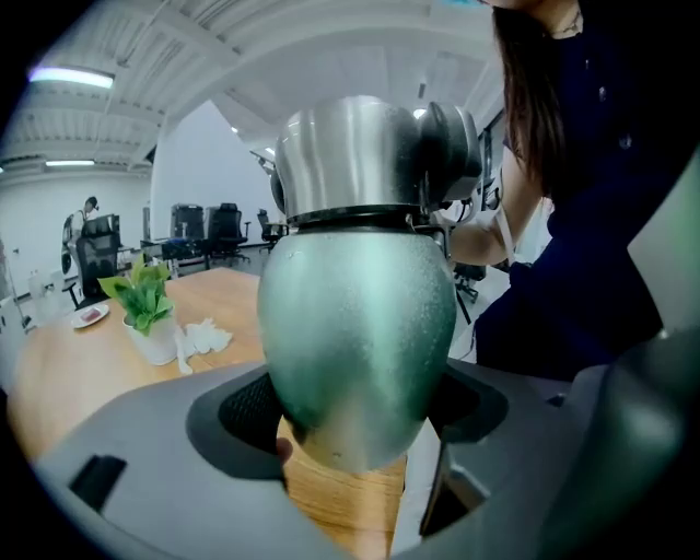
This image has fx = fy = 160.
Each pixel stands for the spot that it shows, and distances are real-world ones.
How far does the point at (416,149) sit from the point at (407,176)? Straight line: 11 millimetres.
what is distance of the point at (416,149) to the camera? Approximately 46 millimetres.
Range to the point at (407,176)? Roughly 48 millimetres.
